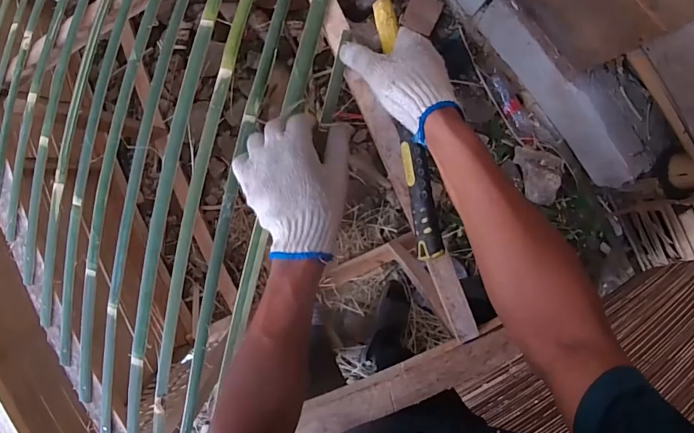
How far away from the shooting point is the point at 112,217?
1399 millimetres

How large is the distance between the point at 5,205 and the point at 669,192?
1.392m

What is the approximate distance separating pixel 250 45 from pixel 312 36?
2.824ft

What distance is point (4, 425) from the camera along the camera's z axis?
0.500 m

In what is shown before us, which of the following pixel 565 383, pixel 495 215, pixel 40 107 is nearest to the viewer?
pixel 565 383

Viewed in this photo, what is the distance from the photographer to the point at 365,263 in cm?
127.9

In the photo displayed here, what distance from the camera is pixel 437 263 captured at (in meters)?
0.500

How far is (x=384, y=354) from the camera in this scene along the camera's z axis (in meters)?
1.233

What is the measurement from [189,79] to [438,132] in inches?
11.14

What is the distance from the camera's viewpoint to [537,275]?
33.4 centimetres

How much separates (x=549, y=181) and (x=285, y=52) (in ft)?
2.822

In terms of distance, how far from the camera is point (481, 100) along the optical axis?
4.186 ft

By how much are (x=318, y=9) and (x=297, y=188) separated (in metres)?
0.211

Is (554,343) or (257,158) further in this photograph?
(257,158)

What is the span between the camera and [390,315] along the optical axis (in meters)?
1.232

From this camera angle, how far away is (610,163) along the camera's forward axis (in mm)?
1038

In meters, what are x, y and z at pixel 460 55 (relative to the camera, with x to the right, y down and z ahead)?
(0.340, -0.479, 1.249)

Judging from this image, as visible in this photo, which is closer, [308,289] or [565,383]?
[565,383]

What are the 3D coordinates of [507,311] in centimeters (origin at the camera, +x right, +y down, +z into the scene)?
(13.5, 8.0, 35.3)

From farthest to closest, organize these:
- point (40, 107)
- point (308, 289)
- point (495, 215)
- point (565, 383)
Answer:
1. point (40, 107)
2. point (308, 289)
3. point (495, 215)
4. point (565, 383)

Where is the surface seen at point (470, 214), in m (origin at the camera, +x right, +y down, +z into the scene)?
(0.108, -0.002, 0.380)

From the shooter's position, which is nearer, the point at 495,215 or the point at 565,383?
the point at 565,383

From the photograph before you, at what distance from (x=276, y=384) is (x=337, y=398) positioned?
150 mm
